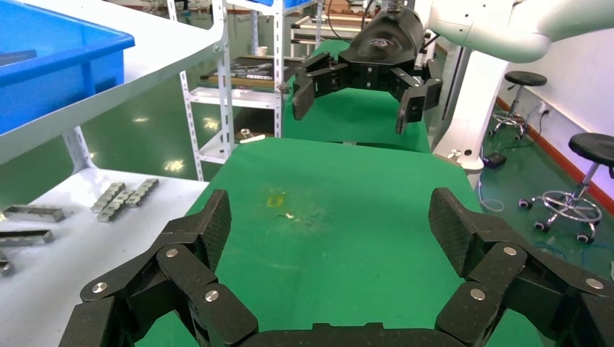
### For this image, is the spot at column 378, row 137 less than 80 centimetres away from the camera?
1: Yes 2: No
2

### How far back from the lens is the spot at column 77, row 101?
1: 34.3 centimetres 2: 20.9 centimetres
1

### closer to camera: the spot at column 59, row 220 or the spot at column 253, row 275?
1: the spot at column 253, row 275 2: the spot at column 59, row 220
1

